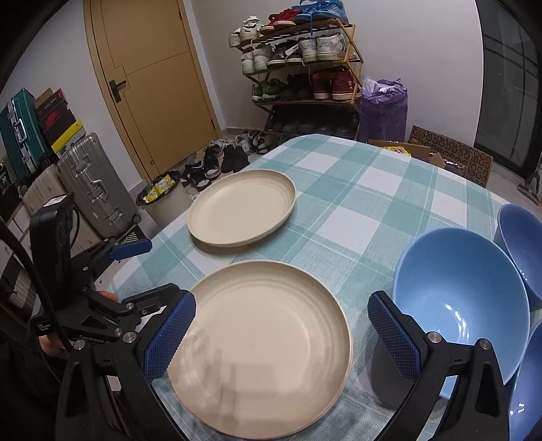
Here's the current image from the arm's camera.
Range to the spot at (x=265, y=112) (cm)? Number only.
161.1
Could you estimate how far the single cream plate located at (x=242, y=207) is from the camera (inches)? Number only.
14.9
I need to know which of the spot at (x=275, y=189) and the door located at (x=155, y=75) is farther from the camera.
door located at (x=155, y=75)
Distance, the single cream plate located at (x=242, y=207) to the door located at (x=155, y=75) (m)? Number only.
1.816
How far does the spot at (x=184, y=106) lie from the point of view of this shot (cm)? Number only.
163.4
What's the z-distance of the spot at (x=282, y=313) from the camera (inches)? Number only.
8.6
